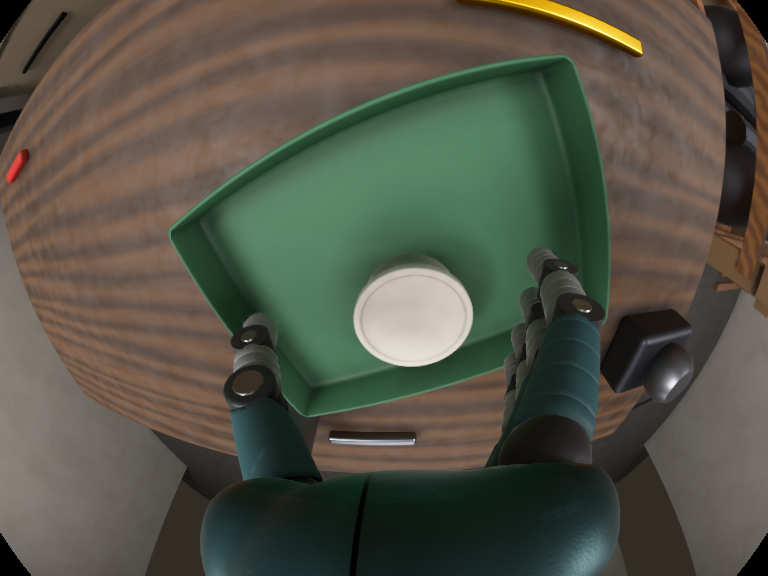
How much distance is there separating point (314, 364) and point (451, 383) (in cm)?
15.3

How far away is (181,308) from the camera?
274 millimetres

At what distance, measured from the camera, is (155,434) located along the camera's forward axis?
83.80 inches

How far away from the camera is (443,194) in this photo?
0.21 meters

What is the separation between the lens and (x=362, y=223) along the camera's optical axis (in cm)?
22.0

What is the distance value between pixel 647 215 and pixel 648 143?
0.08 metres

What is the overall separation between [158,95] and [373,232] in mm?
268

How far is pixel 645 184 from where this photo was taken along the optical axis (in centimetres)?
18.3

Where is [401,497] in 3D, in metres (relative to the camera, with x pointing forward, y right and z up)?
(0.028, 0.002, -0.027)

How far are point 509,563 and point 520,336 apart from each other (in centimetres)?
13.2

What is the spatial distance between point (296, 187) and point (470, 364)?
0.737 ft

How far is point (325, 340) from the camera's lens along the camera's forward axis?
27.9cm

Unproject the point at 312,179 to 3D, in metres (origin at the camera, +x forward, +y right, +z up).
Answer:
(0.203, -0.057, 0.087)

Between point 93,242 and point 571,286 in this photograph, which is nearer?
point 571,286

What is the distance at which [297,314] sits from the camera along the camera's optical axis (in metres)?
0.27

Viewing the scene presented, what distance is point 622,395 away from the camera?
344mm

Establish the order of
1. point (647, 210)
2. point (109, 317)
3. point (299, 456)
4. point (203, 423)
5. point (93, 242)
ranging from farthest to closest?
1. point (203, 423)
2. point (109, 317)
3. point (93, 242)
4. point (647, 210)
5. point (299, 456)

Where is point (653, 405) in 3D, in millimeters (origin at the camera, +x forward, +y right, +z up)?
(1649, 2772, -1208)

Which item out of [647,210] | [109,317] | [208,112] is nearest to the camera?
[208,112]

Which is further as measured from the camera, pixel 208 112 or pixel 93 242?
pixel 93 242

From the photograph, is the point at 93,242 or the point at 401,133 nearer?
the point at 401,133

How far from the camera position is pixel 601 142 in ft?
0.57

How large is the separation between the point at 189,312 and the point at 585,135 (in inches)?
17.06
